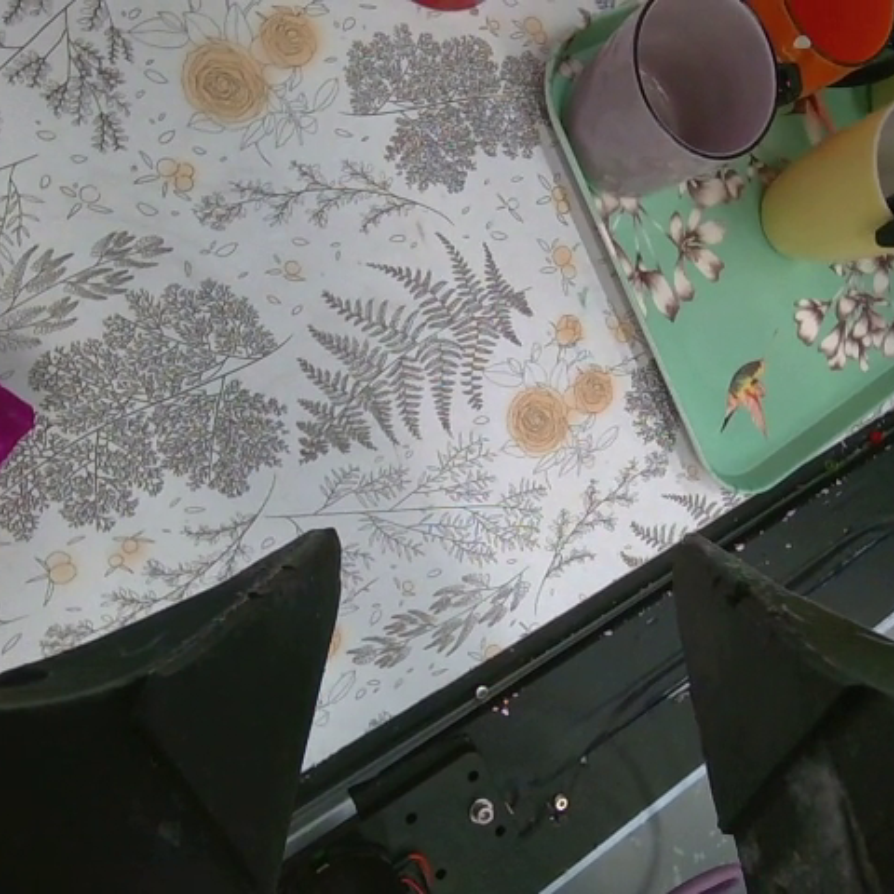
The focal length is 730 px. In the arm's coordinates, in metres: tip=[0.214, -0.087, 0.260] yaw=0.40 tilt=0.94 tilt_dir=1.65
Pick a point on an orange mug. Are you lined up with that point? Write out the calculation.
Orange mug: at (840, 41)
Where the gripper would land if lowered straight down: (313, 489)
Offset right in the image ≈ 0.261 m
Offset up in the image ≈ 0.248 m
Image right, in the arm's axes = (cos(yaw), sin(yaw)) = (cos(0.40), sin(0.40)) = (0.921, 0.389)
Image up, in the arm's axes = (-sin(yaw), cos(yaw)) = (-0.389, 0.921)
Move = offset right · image right + offset up · image up = 0.261 · (0.921, 0.389) + 0.248 · (-0.389, 0.921) = (0.144, 0.330) m
Goal = tip + move = (0.214, -0.087) + (0.144, 0.330) = (0.358, 0.243) m
Distance to move = √(0.144² + 0.330²) = 0.360 m
Lined up (within 0.02 m)? 0.360 ≥ 0.02, so no
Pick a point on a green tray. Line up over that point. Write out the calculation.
Green tray: at (758, 330)
Where the gripper would land if lowered straight down: (313, 489)
Offset right in the image ≈ 0.289 m
Offset up in the image ≈ 0.107 m
Image right, in the arm's axes = (cos(yaw), sin(yaw)) = (cos(0.40), sin(0.40)) = (0.921, 0.389)
Image up, in the arm's axes = (-sin(yaw), cos(yaw)) = (-0.389, 0.921)
Move = offset right · image right + offset up · image up = 0.289 · (0.921, 0.389) + 0.107 · (-0.389, 0.921) = (0.225, 0.211) m
Goal = tip + move = (0.214, -0.087) + (0.225, 0.211) = (0.439, 0.124) m
Distance to move = √(0.225² + 0.211²) = 0.308 m
Already lined up (within 0.02 m)? 0.308 ≥ 0.02, so no
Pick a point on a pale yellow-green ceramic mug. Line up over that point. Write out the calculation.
Pale yellow-green ceramic mug: at (826, 209)
Where the gripper would land if lowered straight down: (313, 489)
Offset right in the image ≈ 0.284 m
Offset up in the image ≈ 0.169 m
Image right, in the arm's axes = (cos(yaw), sin(yaw)) = (cos(0.40), sin(0.40)) = (0.921, 0.389)
Image up, in the arm's axes = (-sin(yaw), cos(yaw)) = (-0.389, 0.921)
Move = offset right · image right + offset up · image up = 0.284 · (0.921, 0.389) + 0.169 · (-0.389, 0.921) = (0.196, 0.266) m
Goal = tip + move = (0.214, -0.087) + (0.196, 0.266) = (0.410, 0.179) m
Distance to move = √(0.196² + 0.266²) = 0.330 m
Already lined up (within 0.02 m)? 0.330 ≥ 0.02, so no
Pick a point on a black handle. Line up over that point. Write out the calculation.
Black handle: at (891, 60)
Where the gripper would land if lowered straight down: (313, 489)
Offset right in the image ≈ 0.323 m
Offset up in the image ≈ 0.262 m
Image right, in the arm's axes = (cos(yaw), sin(yaw)) = (cos(0.40), sin(0.40)) = (0.921, 0.389)
Image up, in the arm's axes = (-sin(yaw), cos(yaw)) = (-0.389, 0.921)
Move = offset right · image right + offset up · image up = 0.323 · (0.921, 0.389) + 0.262 · (-0.389, 0.921) = (0.196, 0.367) m
Goal = tip + move = (0.214, -0.087) + (0.196, 0.367) = (0.410, 0.280) m
Distance to move = √(0.196² + 0.367²) = 0.416 m
Already lined up (within 0.02 m)? 0.416 ≥ 0.02, so no
